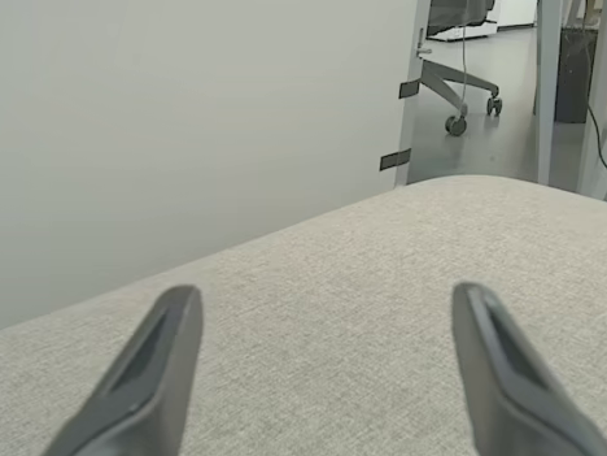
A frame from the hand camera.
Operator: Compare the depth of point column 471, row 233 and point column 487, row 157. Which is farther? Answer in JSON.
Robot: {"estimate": "point column 487, row 157"}
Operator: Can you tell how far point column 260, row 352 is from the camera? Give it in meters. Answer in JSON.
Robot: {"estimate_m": 0.291}
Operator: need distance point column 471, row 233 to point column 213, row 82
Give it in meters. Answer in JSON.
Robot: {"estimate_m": 0.305}
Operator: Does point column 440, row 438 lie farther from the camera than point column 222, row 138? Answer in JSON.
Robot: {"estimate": false}
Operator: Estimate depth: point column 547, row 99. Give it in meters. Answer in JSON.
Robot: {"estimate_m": 1.416}
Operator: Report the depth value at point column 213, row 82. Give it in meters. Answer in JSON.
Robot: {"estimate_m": 0.618}
